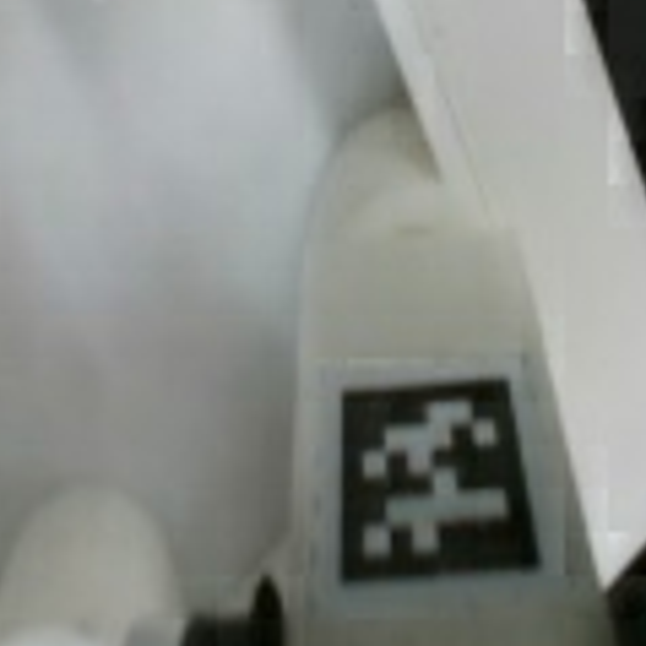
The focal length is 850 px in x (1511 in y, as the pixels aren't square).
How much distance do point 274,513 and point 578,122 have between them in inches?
2.90

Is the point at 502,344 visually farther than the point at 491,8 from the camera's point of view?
No

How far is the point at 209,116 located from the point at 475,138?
0.163 ft

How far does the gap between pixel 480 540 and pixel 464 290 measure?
0.075 ft

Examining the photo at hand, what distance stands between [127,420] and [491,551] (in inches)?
3.93

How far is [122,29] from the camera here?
5.77 inches

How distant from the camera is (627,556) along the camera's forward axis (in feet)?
0.452

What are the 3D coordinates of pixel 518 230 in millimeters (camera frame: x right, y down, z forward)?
(29, -8, 127)

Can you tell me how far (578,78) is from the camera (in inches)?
4.81

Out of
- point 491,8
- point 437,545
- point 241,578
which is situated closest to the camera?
point 437,545

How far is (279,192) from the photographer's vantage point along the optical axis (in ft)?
0.503

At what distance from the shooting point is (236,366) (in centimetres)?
16.0

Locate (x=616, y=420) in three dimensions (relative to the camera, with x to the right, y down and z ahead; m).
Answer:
(0.046, 0.009, 0.133)

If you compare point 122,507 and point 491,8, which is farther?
point 122,507

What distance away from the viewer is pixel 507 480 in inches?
3.14

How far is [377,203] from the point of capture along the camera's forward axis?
5.20 inches

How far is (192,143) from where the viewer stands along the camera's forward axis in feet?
0.496

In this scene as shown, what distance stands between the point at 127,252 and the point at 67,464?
26 millimetres

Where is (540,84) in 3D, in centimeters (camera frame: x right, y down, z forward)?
(3.2, -2.0, 12.2)

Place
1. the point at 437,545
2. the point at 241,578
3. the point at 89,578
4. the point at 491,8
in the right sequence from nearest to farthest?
the point at 437,545, the point at 491,8, the point at 89,578, the point at 241,578

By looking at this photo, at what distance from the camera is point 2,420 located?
0.161 meters

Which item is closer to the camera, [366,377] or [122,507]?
[366,377]
